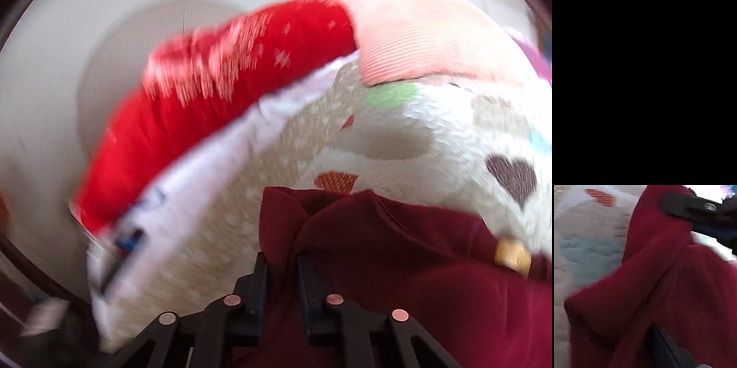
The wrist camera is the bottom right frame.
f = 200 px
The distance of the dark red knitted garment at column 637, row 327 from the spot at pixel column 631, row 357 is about 1.9 cm.
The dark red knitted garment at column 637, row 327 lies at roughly 11.9 cm from the camera.
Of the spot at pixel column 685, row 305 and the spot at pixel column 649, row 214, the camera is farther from the spot at pixel column 685, row 305.
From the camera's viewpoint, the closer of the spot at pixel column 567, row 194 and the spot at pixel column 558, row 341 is the spot at pixel column 558, row 341.
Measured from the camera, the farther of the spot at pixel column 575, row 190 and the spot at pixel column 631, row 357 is the spot at pixel column 575, row 190.
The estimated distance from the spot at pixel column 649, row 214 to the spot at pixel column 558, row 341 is 10.4 cm.
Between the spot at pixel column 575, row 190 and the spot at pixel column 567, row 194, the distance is 2.0 cm.
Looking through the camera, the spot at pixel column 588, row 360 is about 11.2 cm away.
